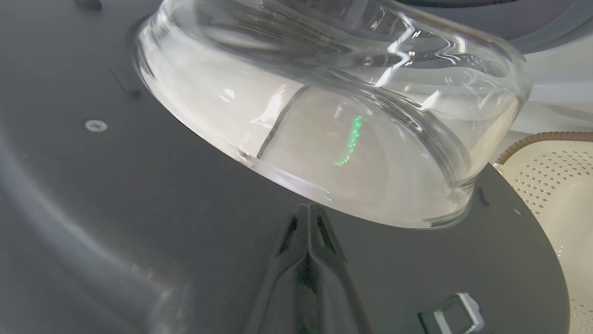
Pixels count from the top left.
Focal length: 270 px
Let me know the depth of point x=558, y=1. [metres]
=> 0.241 metres.
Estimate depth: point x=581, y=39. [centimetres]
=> 23.5 centimetres.
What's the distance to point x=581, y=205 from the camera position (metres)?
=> 0.331 metres.
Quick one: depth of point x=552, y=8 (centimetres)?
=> 24.5 centimetres.
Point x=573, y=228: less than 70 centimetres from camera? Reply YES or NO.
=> YES.
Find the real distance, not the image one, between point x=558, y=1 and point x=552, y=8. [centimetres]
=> 0.6 centimetres.
